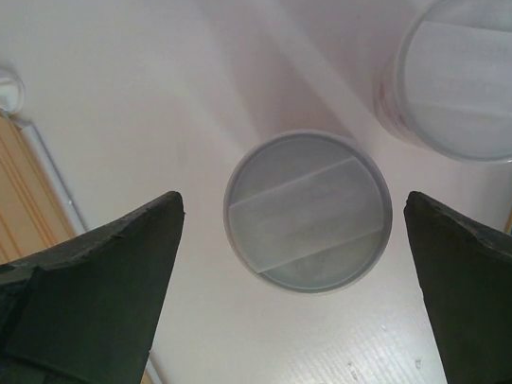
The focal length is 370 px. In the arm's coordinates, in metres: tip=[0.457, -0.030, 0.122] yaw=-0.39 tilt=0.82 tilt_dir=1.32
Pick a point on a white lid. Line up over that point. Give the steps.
White lid: pixel (494, 64)
Going straight down, the gripper lands at: (293, 198)
Offset right in the picture ≈ 0.073 m
Offset up in the picture ≈ 0.052 m
Picture right, in the arm's axes = (cos(yaw), sin(yaw)) = (cos(-0.39), sin(-0.39)) = (0.925, -0.380)
Picture up, in the arm's axes = (-sin(yaw), cos(yaw)) = (0.380, 0.925)
Move = offset right * picture right + offset up * picture up = 0.073 * (0.925, -0.380) + 0.052 * (0.380, 0.925) = (0.087, 0.020) m
Target = tip + move = (0.457, -0.030) + (0.087, 0.020) = (0.544, -0.010) m
Distance to move = sqrt(0.087^2 + 0.020^2) = 0.089 m
Lined up to begin with (within 0.02 m)? 0.089 >= 0.02, so no
